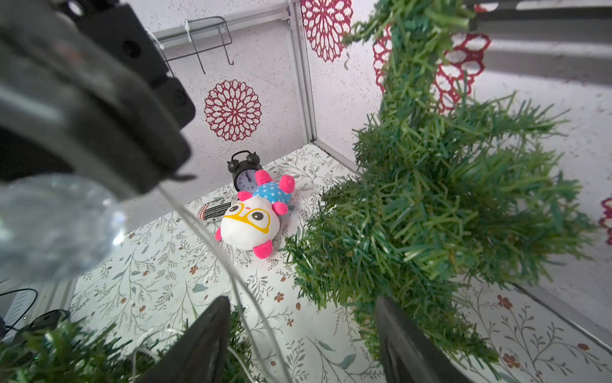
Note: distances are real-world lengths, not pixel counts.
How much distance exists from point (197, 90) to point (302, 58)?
318 mm

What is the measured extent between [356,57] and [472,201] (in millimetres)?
458

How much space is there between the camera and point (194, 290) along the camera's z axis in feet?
1.405

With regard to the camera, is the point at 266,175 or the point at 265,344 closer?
the point at 265,344

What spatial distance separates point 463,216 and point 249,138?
676mm

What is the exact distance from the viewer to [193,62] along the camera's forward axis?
21.16 inches

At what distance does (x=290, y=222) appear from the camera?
0.514m

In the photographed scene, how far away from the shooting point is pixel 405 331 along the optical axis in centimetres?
7.2

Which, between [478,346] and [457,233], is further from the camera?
[478,346]

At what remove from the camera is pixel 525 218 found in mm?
127

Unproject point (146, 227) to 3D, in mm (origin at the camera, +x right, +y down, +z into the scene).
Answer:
(-434, 102, 590)

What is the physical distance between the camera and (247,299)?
398 millimetres

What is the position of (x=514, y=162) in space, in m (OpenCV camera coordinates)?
(0.132, -0.014, 0.134)

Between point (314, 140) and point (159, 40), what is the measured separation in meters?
0.524

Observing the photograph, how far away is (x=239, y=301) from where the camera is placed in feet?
1.226

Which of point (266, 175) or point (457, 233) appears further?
point (266, 175)

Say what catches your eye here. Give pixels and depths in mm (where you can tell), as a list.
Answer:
- black alarm clock [245,172]: 574 mm
- clear round bulb [56,225]
- wire [221,253]
- plush toy [251,222]: 430 mm

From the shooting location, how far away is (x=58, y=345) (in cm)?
12.2
